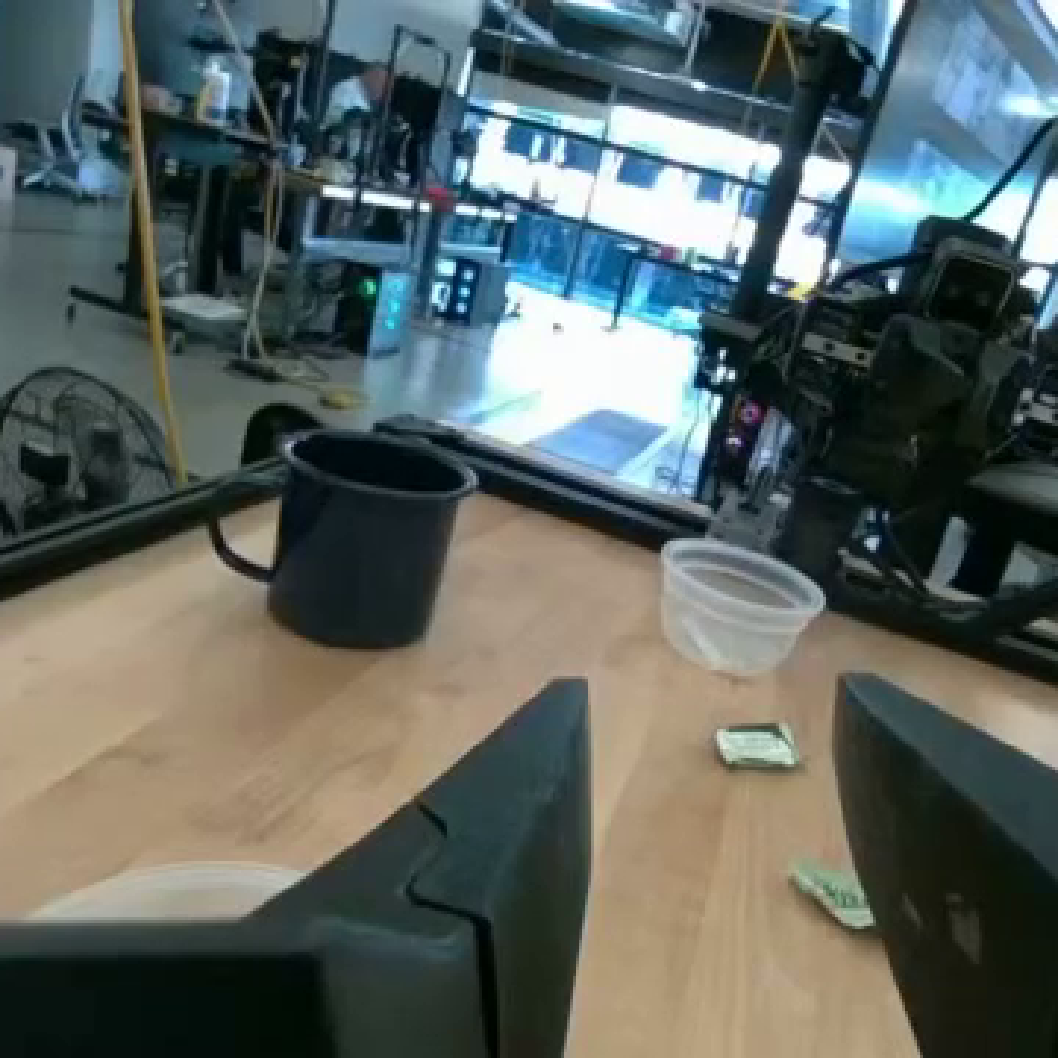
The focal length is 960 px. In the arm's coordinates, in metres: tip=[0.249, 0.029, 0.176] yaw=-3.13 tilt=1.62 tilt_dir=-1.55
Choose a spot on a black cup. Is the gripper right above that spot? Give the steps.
Black cup: pixel (386, 530)
Spot straight below the gripper: below the image
Error right in the image ~ -0.099 m
Error up in the image ~ 0.350 m
Image right, in the arm's axes = (cos(yaw), sin(yaw)) = (cos(-3.13), sin(-3.13)) = (-1.000, -0.012)
Image up, in the arm's axes = (-sin(yaw), cos(yaw)) = (0.012, -1.000)
Move = error right * image right + error up * image up = -0.099 * (-1.000, -0.012) + 0.350 * (0.012, -1.000) = (0.103, -0.349) m
Target = tip + move = (0.249, 0.029) + (0.103, -0.349) = (0.352, -0.320) m
Length of the move = sqrt(0.103**2 + (-0.349)**2) = 0.364 m
Lined up (within 0.02 m)? 0.364 >= 0.02, so no
